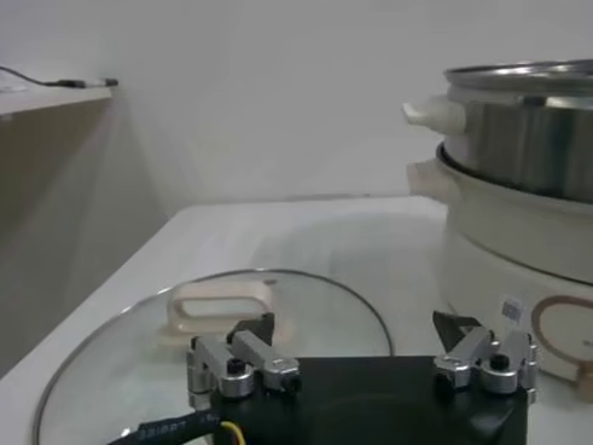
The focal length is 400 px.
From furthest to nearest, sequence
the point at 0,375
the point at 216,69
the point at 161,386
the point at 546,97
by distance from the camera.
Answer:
the point at 0,375 → the point at 216,69 → the point at 161,386 → the point at 546,97

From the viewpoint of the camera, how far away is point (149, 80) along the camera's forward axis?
0.68m

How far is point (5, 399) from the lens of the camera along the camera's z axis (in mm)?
340

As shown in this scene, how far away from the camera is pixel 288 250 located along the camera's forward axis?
536mm

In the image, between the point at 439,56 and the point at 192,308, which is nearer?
the point at 192,308

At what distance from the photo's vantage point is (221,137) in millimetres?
696

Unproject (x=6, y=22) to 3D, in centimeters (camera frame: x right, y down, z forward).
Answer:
(-45.4, -31.4, 67.1)

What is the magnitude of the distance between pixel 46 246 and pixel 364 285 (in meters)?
0.68

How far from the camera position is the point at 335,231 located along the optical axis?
0.58 metres

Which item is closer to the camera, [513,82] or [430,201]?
[513,82]

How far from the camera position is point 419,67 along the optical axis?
0.61 m

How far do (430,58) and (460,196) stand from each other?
0.38 m

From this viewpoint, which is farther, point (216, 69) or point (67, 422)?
point (216, 69)

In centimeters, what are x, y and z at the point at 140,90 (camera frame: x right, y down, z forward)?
(-25.6, -21.9, 68.4)

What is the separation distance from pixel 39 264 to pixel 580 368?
92.3 cm

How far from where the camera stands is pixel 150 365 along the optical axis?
355 mm

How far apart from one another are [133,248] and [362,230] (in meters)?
0.47

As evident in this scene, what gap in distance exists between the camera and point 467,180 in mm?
292

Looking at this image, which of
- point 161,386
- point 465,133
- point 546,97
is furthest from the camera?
point 161,386

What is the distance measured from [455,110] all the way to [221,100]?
0.46 metres

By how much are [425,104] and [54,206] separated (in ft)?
2.39

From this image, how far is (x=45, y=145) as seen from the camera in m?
0.74

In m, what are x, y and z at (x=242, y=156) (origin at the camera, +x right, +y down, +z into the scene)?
(-0.092, -0.114, 0.705)
